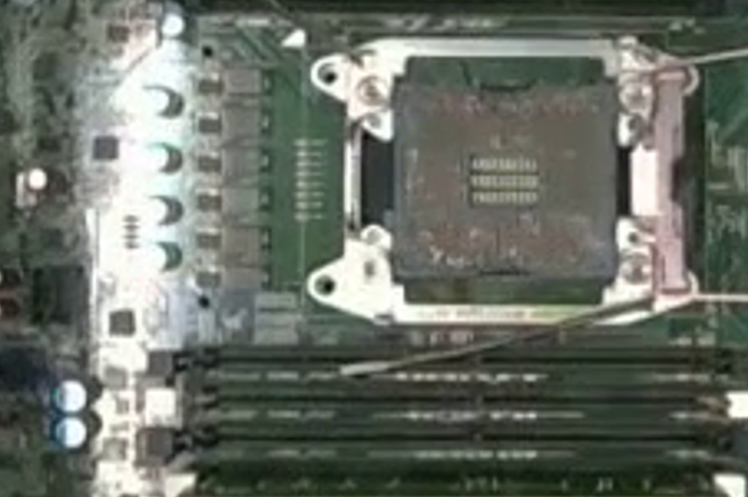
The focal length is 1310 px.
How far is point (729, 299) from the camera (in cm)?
35.4
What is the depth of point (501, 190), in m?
0.35
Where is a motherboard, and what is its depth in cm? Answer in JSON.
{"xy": [332, 200], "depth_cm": 35.0}
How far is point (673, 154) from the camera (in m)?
0.35
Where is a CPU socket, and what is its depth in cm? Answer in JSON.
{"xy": [511, 160], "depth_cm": 35.0}
